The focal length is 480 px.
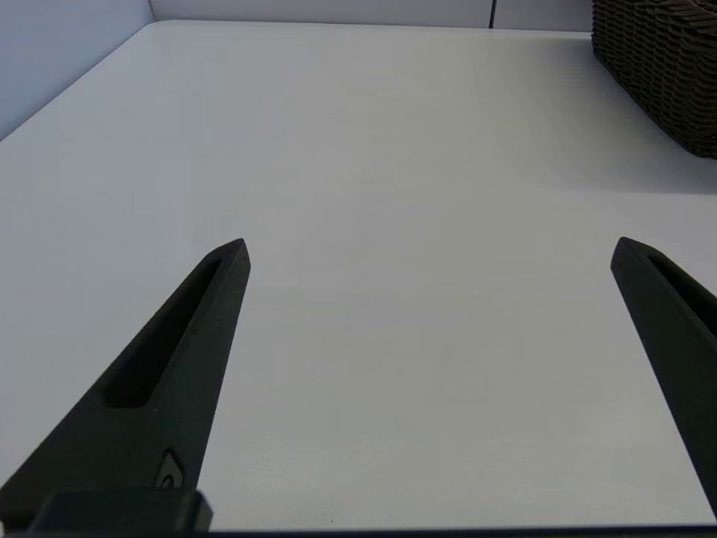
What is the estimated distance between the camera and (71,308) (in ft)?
0.808

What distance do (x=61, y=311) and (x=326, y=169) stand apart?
6.94 inches

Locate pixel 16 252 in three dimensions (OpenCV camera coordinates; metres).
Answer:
(-0.187, -0.009, 0.281)

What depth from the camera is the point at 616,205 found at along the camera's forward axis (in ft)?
0.974

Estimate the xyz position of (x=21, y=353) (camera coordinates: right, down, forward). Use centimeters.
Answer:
(-15.0, 3.8, 22.7)

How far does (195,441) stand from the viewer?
0.285 feet

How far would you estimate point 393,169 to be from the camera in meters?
0.335

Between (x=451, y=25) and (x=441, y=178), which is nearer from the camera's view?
(x=441, y=178)

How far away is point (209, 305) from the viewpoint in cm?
9.7

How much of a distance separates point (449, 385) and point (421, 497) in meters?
0.049

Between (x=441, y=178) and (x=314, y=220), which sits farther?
(x=441, y=178)

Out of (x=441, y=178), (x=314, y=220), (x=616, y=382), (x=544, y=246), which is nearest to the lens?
(x=616, y=382)

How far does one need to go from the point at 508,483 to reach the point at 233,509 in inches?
3.86

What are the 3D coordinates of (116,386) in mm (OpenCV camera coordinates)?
(-38, 19, 80)

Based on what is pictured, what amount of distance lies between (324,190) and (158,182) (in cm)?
11.0

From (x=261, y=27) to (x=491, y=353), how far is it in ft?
1.719

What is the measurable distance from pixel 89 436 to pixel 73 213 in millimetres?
279

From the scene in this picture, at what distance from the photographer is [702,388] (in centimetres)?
8.0

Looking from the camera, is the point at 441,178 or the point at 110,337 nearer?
the point at 110,337

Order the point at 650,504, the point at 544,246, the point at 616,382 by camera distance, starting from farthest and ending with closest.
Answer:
the point at 544,246 → the point at 616,382 → the point at 650,504

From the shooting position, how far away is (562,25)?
21.72 inches

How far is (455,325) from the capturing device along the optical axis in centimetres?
22.7

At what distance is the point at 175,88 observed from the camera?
44.7cm
